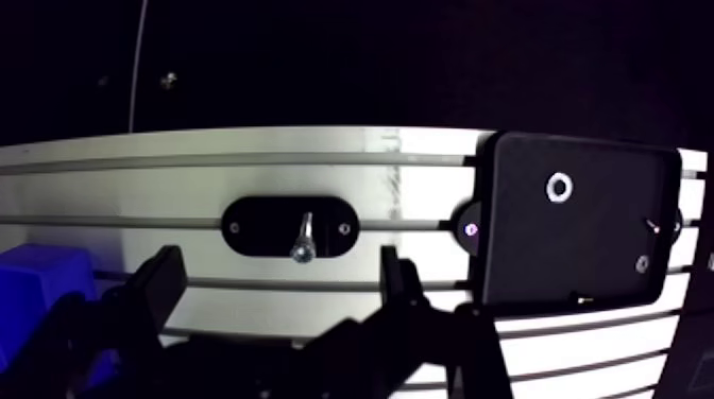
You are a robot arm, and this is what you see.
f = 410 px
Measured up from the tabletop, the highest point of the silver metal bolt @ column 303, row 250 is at 5.5 centimetres.
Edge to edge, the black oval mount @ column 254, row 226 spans 4.4 centimetres.
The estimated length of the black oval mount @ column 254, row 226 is 10.4 centimetres.
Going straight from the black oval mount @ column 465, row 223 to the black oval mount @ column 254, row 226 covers 15.8 centimetres.
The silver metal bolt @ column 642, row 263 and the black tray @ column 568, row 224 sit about 10.3 centimetres from each other.
